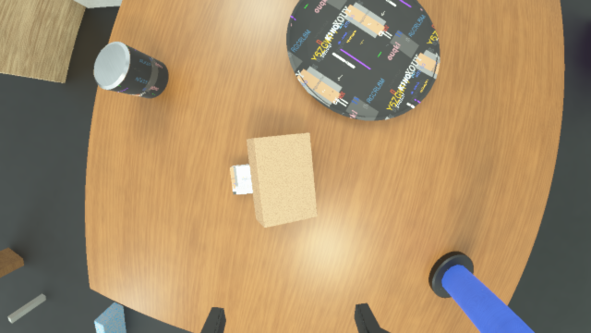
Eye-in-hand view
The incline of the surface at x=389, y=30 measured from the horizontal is 0°.
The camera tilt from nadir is 7°.
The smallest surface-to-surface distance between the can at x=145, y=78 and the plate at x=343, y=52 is 0.20m.
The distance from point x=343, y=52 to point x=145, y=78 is 0.29m.
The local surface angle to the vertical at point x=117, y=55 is 90°.
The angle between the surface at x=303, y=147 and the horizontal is 24°.
